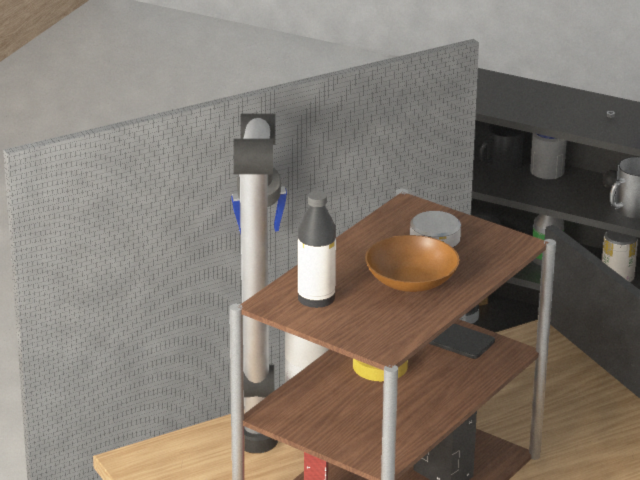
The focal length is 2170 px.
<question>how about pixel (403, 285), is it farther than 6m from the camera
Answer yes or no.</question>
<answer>no</answer>
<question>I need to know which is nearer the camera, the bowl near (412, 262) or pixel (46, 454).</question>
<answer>bowl near (412, 262)</answer>
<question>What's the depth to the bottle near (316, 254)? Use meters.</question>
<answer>3.44</answer>
